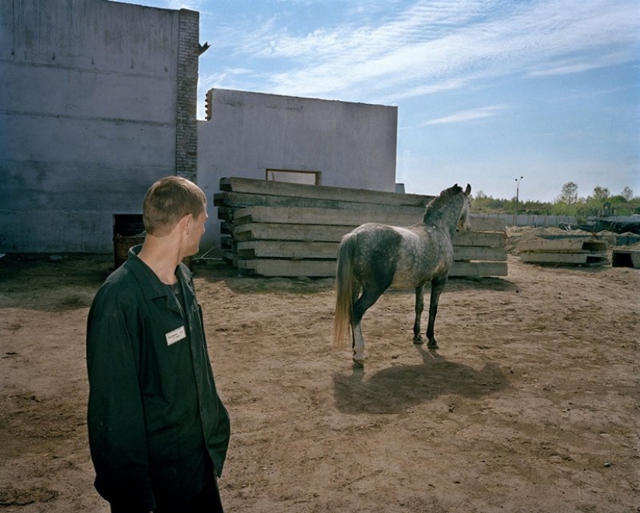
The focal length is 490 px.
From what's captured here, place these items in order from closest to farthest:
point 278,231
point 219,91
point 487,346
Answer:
point 487,346 < point 278,231 < point 219,91

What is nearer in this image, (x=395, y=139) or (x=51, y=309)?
(x=51, y=309)

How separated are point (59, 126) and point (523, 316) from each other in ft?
41.1

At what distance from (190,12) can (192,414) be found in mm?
15116

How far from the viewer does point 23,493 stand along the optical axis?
296 cm

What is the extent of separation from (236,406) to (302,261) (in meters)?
6.20

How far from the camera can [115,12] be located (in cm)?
1376

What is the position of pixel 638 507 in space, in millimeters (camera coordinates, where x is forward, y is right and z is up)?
(2930, 1891, -1486)

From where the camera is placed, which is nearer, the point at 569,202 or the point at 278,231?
the point at 278,231

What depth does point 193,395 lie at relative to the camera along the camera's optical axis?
191 centimetres

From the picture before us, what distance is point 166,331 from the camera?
1798 mm

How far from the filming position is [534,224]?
3619 cm

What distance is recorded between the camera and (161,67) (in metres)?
14.2

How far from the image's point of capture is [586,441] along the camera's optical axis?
3.79 metres

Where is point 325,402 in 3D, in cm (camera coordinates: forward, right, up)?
(450, 5, -133)

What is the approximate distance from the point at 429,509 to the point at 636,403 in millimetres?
2869

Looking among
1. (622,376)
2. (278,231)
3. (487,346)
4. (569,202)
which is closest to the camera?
(622,376)

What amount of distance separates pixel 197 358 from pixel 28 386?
3640 mm

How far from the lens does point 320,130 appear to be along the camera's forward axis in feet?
53.4

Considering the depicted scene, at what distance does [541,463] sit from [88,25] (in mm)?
15059

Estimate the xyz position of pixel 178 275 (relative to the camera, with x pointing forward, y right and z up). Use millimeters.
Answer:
(2027, -579, -76)

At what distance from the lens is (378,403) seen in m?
4.49

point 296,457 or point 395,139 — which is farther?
point 395,139
